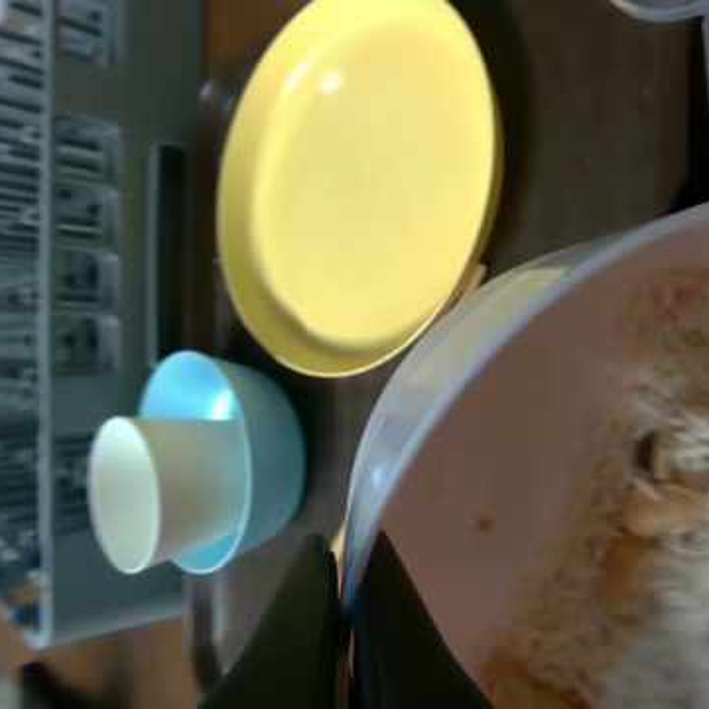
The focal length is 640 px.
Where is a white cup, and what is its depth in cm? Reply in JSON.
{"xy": [166, 461], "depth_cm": 30.0}
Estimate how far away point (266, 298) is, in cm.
36.0
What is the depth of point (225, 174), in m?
0.371
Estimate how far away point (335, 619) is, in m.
0.072
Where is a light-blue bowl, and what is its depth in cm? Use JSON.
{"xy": [201, 386], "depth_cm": 38.4}
